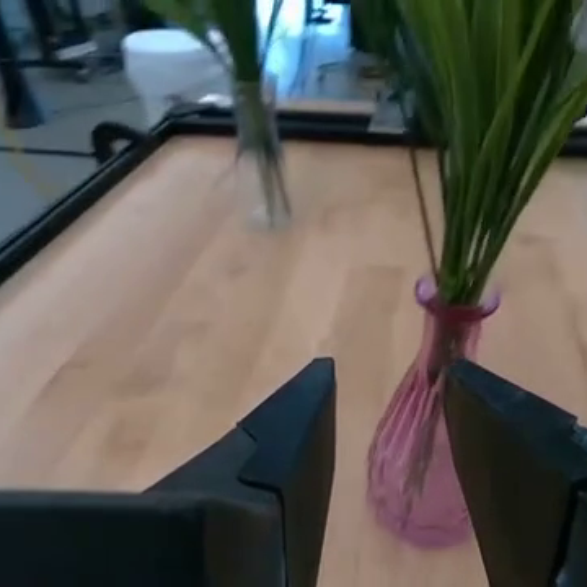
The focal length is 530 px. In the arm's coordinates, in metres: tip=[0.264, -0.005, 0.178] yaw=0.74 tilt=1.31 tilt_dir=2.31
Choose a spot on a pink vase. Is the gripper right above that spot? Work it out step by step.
Pink vase: at (423, 449)
Where the gripper would land: below the image
Offset right in the image ≈ 0.029 m
Offset up in the image ≈ 0.087 m
Image right, in the arm's axes = (cos(yaw), sin(yaw)) = (cos(0.74), sin(0.74)) = (0.738, 0.674)
Image up, in the arm's axes = (-sin(yaw), cos(yaw)) = (-0.674, 0.738)
Move = offset right × image right + offset up × image up = 0.029 × (0.738, 0.674) + 0.087 × (-0.674, 0.738) = (-0.037, 0.084) m
Target = tip + move = (0.264, -0.005) + (-0.037, 0.084) = (0.227, 0.079) m
Length of the move = √((-0.037)² + 0.084²) = 0.092 m
Lined up (within 0.02 m)? 0.092 ≥ 0.02, so no
